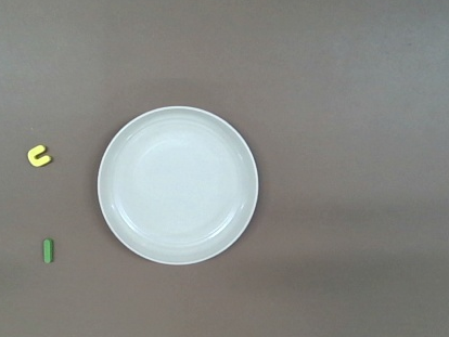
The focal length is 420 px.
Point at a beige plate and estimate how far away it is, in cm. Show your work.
Location: (179, 186)
Opposite edges: (98, 185), (259, 185)
Apparent size = 259 - 98 = 161 px
Real size ~ 19.9 cm
Depth = focal length * real size / apparent size = 420 * 19.9 / 161 = 51.9 cm
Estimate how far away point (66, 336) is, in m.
0.582
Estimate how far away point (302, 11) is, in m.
0.504
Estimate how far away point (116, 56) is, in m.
0.511
